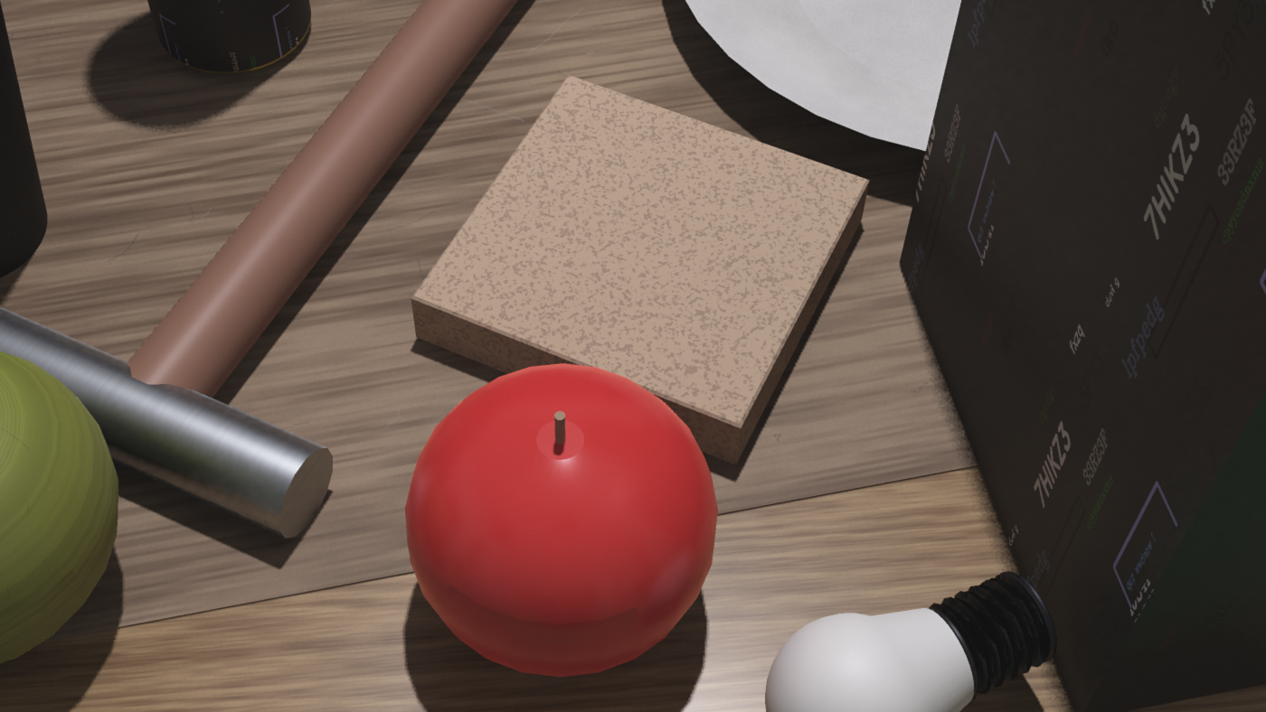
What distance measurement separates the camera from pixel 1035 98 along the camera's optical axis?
1.321ft

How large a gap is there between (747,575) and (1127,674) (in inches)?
4.08

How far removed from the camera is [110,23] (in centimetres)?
58.6

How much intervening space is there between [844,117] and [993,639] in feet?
0.623

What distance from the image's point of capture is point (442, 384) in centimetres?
49.7

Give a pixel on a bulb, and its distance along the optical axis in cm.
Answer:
(915, 653), 40.8 cm

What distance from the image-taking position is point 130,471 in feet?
1.565

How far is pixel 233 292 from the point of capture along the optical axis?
1.592ft

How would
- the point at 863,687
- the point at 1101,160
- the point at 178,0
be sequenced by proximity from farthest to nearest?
the point at 178,0, the point at 863,687, the point at 1101,160

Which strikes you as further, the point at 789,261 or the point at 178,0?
the point at 178,0

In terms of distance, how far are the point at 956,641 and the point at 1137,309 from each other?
99 millimetres

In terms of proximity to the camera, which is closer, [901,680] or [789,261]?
[901,680]

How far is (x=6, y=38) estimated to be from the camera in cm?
47.2

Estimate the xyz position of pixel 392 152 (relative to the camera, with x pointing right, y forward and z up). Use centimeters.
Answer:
(-7.6, 53.3, 6.5)

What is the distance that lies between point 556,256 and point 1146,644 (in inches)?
7.94

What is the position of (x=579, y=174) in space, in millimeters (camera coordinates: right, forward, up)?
(-17, 521, 56)

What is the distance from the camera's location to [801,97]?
54.0 cm

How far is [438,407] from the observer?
0.493 metres
